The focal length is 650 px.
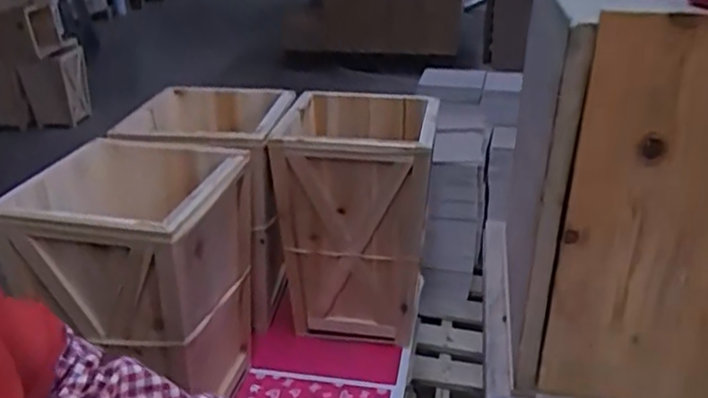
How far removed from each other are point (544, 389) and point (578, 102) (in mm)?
284

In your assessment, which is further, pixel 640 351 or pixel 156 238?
pixel 156 238

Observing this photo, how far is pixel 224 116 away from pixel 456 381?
0.82 m

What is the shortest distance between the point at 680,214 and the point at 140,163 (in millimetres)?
727

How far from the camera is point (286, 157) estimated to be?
0.96m

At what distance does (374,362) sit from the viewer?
1132mm

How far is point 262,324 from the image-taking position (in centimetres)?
112.6

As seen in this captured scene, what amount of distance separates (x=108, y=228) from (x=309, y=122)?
49.7 centimetres

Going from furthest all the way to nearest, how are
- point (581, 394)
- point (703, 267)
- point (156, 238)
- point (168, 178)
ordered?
point (168, 178) → point (156, 238) → point (581, 394) → point (703, 267)

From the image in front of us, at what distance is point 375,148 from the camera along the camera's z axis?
952 millimetres

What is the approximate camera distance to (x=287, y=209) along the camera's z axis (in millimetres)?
1033

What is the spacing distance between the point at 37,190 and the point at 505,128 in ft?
4.24

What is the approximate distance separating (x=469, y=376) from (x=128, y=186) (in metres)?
0.93

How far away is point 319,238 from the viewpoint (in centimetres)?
104.7

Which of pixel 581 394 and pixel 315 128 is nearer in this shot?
pixel 581 394

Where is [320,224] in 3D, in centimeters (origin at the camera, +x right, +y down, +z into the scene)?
(-5.4, 4.1, 104.0)

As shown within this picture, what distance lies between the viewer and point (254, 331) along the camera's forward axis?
1.11 metres

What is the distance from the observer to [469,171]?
5.288ft

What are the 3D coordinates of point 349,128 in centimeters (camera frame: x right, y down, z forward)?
(-0.7, -12.7, 116.4)

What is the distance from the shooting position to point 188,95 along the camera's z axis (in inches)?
46.76

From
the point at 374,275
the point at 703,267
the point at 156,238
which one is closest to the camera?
the point at 703,267

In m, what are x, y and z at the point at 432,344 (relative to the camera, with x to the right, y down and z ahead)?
(0.207, 0.384, 1.705)

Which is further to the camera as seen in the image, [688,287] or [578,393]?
[578,393]
